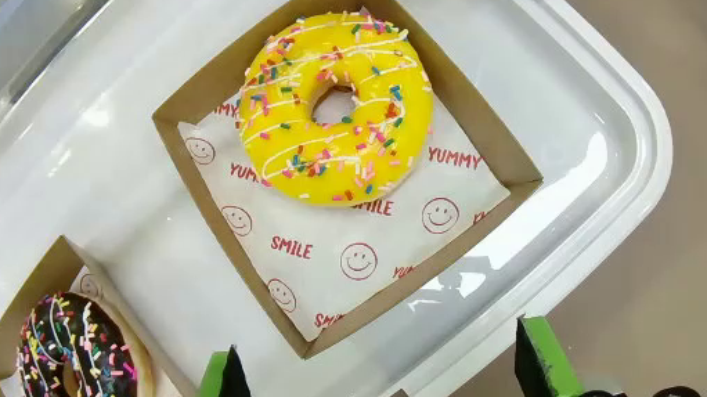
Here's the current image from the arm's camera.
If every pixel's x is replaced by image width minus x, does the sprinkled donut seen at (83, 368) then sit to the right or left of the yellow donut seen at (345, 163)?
right
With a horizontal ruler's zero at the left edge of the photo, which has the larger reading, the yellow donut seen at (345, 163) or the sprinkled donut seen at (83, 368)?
the yellow donut
